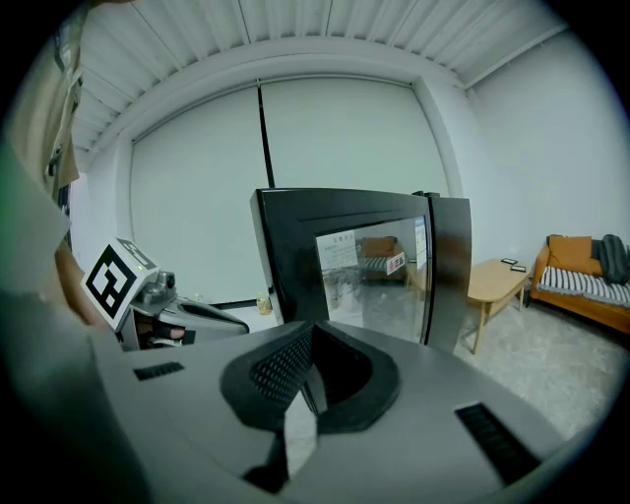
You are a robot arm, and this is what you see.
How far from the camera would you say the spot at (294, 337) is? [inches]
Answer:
The spot at (294, 337) sits about 3.2 in away.
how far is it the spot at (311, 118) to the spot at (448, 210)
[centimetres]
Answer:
roughly 137.5 cm
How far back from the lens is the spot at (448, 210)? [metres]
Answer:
About 0.323 m from the camera.
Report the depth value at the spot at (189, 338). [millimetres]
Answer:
Estimated at 112 mm.
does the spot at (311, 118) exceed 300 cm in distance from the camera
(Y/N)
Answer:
N
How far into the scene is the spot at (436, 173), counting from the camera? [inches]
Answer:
Its depth is about 45.9 in.
